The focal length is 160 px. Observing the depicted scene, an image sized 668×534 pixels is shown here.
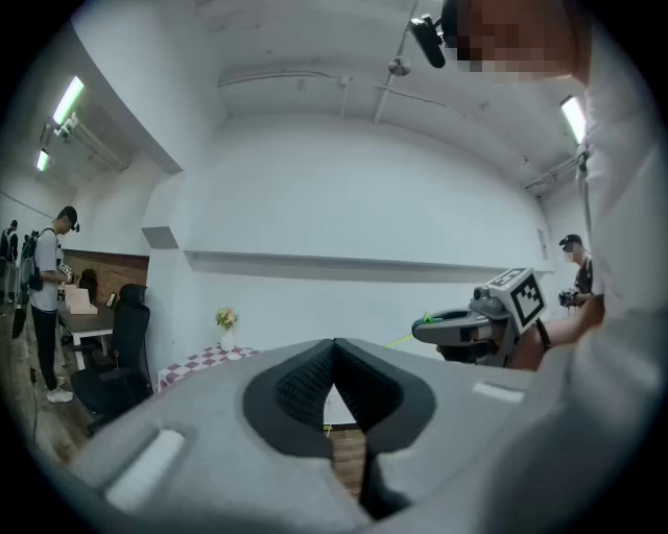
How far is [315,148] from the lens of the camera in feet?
4.015

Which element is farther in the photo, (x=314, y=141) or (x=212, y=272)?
(x=314, y=141)

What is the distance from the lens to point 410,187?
1245mm

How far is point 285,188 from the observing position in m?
1.135

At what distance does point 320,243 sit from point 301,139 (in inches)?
42.12

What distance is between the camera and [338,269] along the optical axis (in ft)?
4.065

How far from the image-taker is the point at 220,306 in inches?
43.38

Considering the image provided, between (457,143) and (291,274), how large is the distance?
104.10 inches

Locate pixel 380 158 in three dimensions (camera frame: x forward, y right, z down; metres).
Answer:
(1.269, 0.428, -1.001)

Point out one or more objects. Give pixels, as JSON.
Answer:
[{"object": "standing person", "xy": [47, 296]}]

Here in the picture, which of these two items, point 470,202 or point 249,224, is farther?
point 470,202

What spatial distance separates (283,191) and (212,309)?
44.21 inches

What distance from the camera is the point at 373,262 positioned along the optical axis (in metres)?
1.255

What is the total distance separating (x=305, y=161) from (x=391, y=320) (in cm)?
152.9

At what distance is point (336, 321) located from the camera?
117.3 centimetres

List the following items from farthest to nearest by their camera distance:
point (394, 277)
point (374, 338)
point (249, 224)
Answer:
point (394, 277), point (374, 338), point (249, 224)

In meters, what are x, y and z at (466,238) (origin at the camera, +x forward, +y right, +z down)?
(1.231, 1.248, -0.258)

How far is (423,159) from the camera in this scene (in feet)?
4.401
